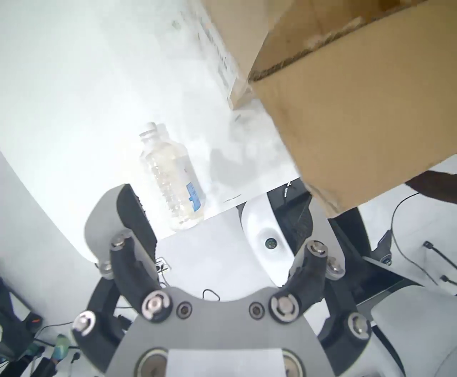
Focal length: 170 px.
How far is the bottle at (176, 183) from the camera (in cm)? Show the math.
Actual size ≈ 19.5 cm
Endpoints: (150, 122), (194, 224)
Size in pixels = √((194 − 150)² + (224 − 122)²) = 111 px
Depth = focal length × actual size / size in pixels = 170 × 19.5 / 111 = 29.9 cm
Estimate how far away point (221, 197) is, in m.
0.339
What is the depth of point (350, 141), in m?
0.127
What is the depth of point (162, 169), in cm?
30.1
